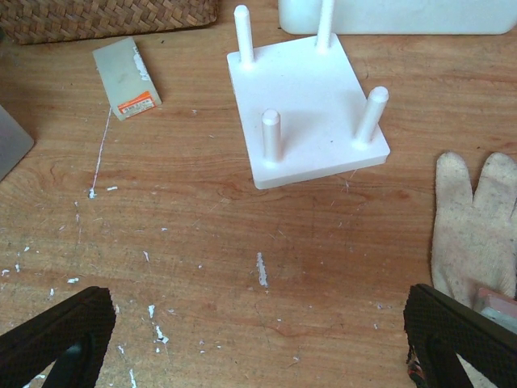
i need the depth for the white peg board
(in cm)
Depth: 29.3 centimeters.

So how far away from us is the work glove in this picture, in cm?
Looks like 24.4 centimeters.

Estimate depth: the small card. (in cm)
32.5 centimeters or so.

Estimate the small card's real width, not how big it looks in the image. (in cm)
Around 4.8 centimeters across.

